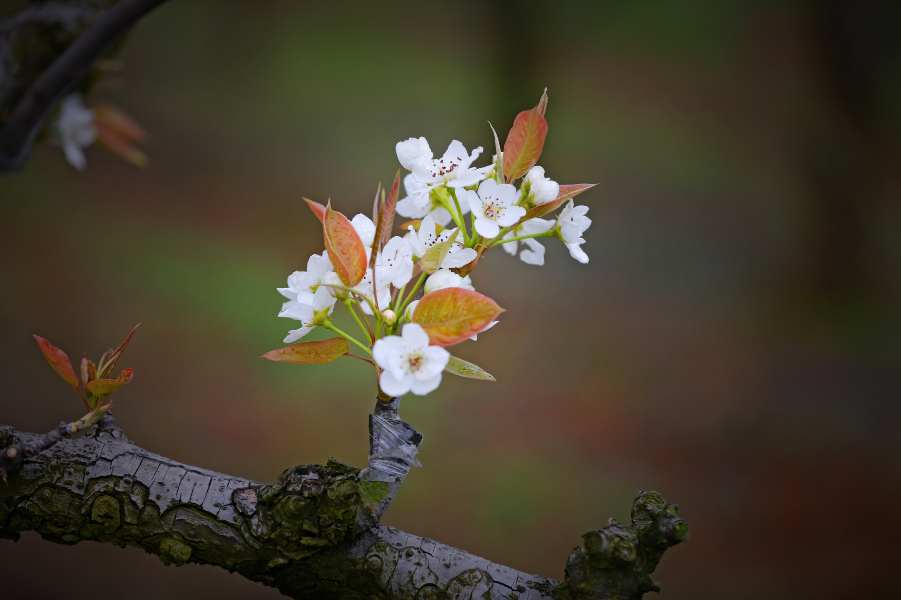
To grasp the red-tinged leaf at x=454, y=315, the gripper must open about 20 mm.
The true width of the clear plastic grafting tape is 21 mm.
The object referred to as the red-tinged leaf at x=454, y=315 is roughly 33 mm long.
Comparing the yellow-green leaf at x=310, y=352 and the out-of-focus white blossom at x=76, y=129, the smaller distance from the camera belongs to the yellow-green leaf.
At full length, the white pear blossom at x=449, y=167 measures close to 36 mm.
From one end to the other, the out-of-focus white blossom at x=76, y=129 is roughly 36 mm.
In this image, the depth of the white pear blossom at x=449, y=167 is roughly 249 mm.
